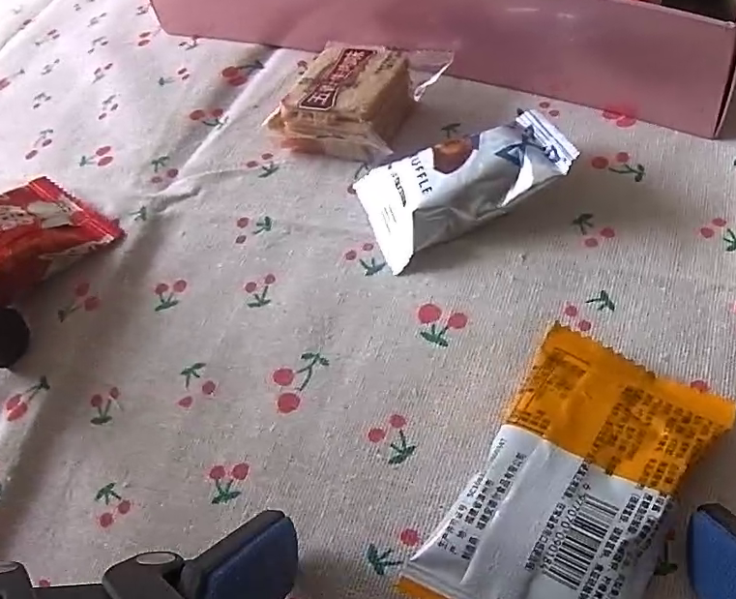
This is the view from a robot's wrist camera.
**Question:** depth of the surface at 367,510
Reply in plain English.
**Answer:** Around 6.4 in.

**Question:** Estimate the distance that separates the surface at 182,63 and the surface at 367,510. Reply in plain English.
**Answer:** 8.5 in or so.

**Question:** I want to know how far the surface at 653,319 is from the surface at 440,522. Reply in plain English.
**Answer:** I get 3.1 in.

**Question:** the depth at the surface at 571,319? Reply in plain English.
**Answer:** It's 7.3 in away.

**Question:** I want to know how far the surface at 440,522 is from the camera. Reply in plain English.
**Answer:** Roughly 6.0 in from the viewpoint.

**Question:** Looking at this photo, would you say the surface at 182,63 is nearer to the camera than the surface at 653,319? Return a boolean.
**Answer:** false

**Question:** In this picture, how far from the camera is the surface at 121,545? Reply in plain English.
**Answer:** I'd estimate 6.7 in.

